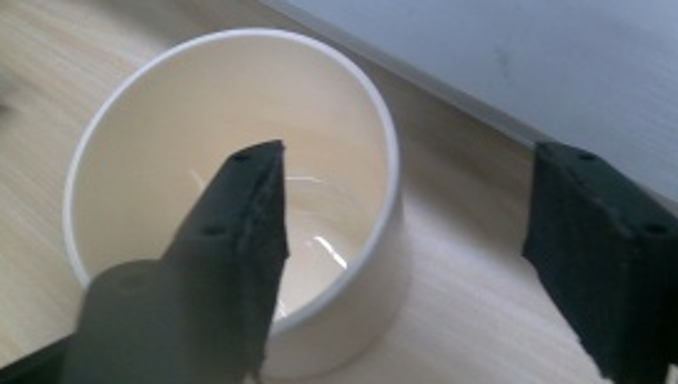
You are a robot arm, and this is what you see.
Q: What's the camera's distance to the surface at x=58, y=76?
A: I'd say 26.3 cm.
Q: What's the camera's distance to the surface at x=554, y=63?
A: I'd say 21.3 cm.
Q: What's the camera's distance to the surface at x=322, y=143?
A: I'd say 20.4 cm.
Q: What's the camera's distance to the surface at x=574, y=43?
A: I'd say 21.5 cm.
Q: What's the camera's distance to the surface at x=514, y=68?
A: I'd say 21.5 cm.
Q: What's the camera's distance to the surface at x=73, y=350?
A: I'd say 5.9 cm.
